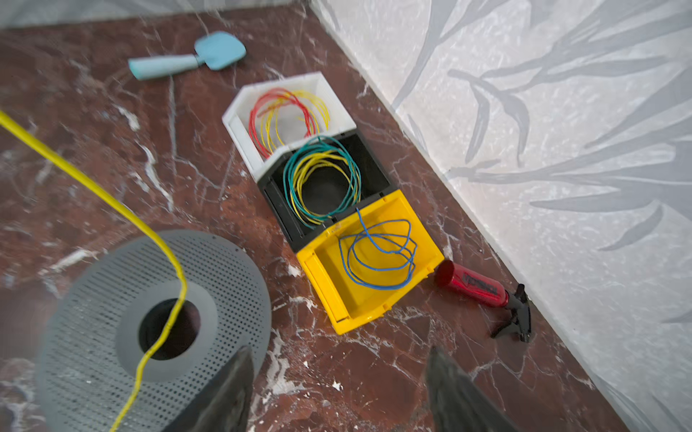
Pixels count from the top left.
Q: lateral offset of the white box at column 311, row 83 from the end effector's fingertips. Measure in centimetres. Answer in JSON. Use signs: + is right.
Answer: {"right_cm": -4.0}
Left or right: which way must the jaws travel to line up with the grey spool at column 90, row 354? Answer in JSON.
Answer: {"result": "left"}
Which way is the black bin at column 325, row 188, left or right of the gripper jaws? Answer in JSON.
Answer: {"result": "left"}
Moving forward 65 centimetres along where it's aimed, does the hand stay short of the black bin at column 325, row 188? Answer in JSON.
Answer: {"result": false}
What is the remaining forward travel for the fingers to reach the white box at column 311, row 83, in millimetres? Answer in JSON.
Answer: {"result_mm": 420}
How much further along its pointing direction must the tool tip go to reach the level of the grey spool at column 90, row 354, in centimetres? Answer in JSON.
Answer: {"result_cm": 8.7}
